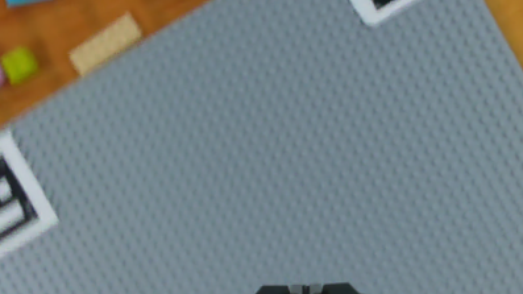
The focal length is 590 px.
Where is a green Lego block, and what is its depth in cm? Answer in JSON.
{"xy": [20, 66], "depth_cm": 38.6}
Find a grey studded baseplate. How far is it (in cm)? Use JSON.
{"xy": [301, 147], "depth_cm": 39.2}
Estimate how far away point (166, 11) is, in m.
0.39
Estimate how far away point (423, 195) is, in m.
0.39
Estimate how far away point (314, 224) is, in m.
0.40
